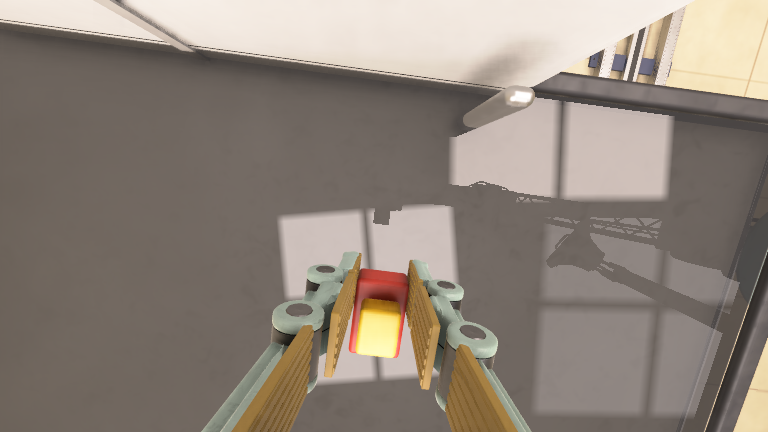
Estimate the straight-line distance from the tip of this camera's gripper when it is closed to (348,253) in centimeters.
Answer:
3.5

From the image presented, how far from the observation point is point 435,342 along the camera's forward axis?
132 millimetres

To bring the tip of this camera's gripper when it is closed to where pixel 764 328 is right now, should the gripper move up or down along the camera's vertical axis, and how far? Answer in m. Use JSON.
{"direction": "down", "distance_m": 0.123}

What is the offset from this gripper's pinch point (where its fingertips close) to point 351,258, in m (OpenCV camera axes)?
(-0.021, -0.021, 0.002)

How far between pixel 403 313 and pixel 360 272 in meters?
0.041

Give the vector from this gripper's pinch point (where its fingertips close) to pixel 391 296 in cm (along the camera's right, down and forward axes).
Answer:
(0.6, 0.5, 0.3)

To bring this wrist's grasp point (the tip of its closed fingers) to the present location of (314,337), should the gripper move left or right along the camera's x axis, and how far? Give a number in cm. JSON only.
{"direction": "left", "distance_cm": 2.7}

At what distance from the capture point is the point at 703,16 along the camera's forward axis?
1.177m

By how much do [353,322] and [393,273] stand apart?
4.4 centimetres

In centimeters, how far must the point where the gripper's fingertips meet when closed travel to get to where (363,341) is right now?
3.4

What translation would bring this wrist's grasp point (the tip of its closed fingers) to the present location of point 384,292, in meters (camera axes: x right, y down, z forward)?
(0.001, 0.002, 0.003)

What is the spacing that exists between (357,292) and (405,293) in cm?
3.2

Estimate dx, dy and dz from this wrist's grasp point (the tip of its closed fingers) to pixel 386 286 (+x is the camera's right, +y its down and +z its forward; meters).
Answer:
(0.003, -0.002, 0.002)

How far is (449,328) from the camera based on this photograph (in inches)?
5.05

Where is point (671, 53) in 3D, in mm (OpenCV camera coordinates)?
(1112, -629, 1162)

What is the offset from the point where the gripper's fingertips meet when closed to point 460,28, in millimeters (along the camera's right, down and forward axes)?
(67, -212, 61)

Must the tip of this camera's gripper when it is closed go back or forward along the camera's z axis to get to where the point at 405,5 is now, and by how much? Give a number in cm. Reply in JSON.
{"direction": "forward", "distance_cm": 3.6}

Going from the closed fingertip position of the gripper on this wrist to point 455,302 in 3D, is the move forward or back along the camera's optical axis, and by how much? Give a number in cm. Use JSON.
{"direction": "back", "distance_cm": 3.1}

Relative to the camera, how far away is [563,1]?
8.05 inches

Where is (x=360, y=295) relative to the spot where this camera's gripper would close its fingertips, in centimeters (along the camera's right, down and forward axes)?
(-1.5, 0.5, 0.3)
